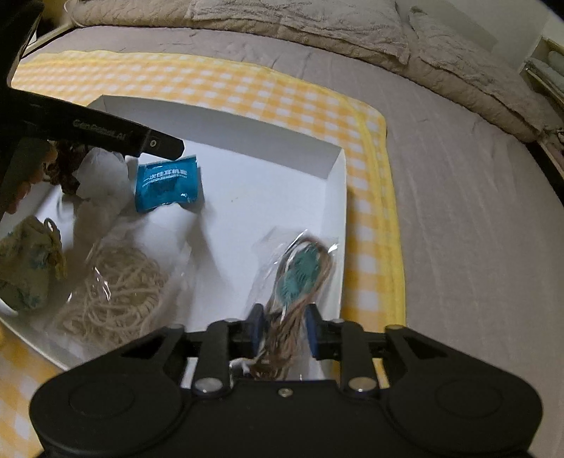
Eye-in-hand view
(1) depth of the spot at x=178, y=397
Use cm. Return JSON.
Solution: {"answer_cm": 4.8}
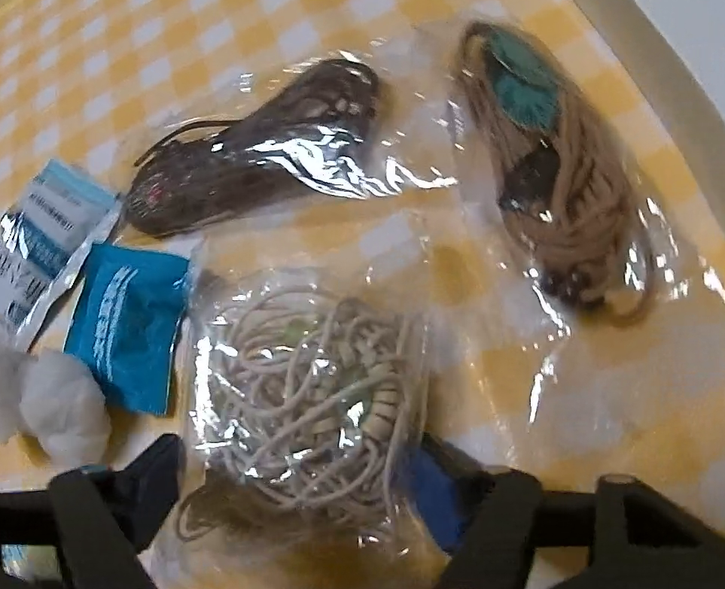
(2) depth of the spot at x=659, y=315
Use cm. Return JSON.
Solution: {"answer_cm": 15.2}
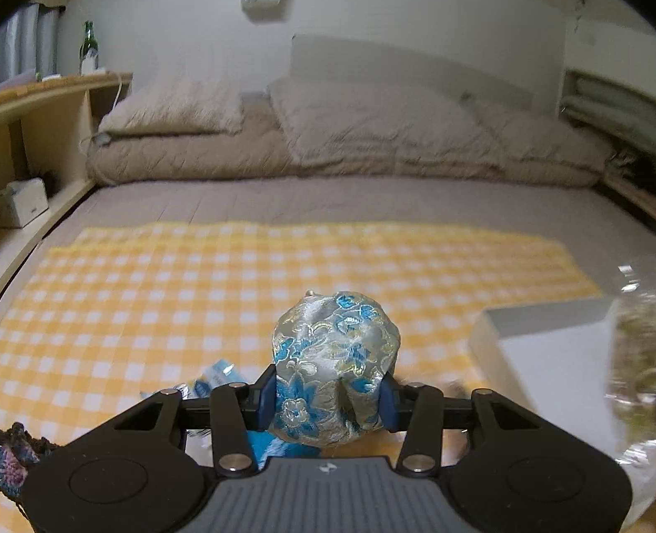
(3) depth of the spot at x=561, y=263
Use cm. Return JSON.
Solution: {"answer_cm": 50.1}
